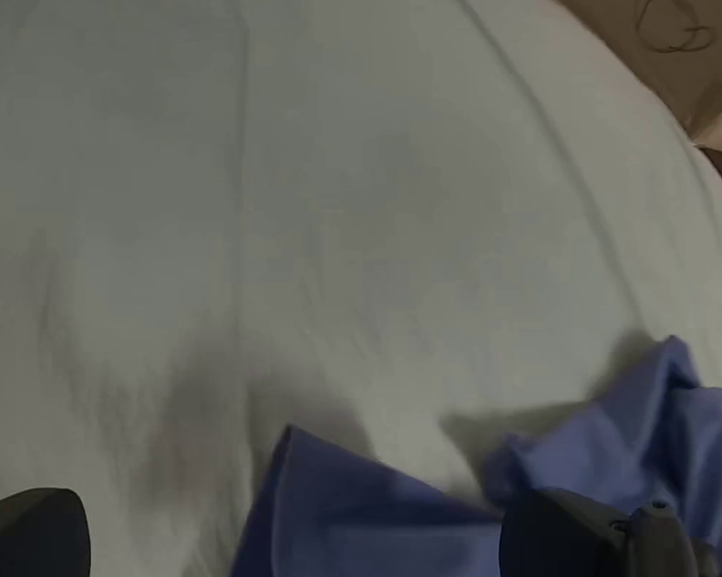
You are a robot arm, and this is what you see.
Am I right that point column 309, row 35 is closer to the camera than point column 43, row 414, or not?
No.

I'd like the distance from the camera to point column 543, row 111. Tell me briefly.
Looks like 0.285 m.

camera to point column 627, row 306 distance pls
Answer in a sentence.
It's 0.214 m away.

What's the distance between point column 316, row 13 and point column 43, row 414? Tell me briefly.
Estimated: 0.301 m.

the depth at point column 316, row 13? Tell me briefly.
Around 0.260 m.

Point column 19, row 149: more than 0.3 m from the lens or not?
No.

